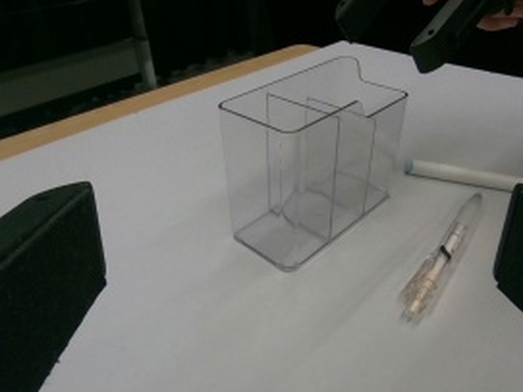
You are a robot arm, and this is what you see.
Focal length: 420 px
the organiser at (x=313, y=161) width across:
13 centimetres
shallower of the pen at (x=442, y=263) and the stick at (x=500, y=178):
The pen
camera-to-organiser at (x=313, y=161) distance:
24 centimetres
